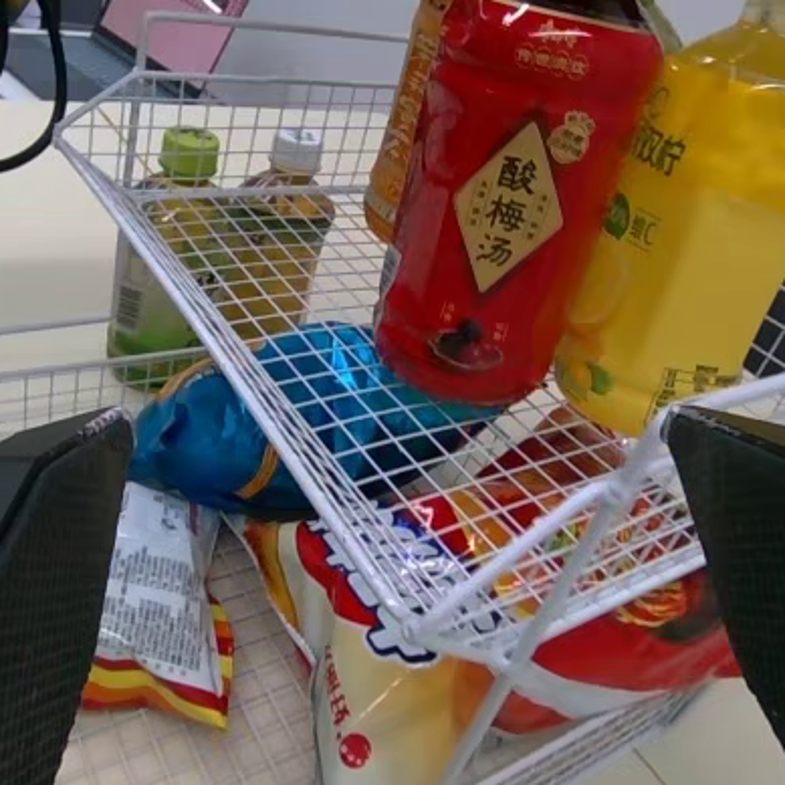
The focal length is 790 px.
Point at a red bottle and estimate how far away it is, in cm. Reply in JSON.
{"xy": [549, 57], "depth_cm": 18.6}
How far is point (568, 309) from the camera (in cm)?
24.1
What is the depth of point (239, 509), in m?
0.351
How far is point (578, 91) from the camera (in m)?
0.190
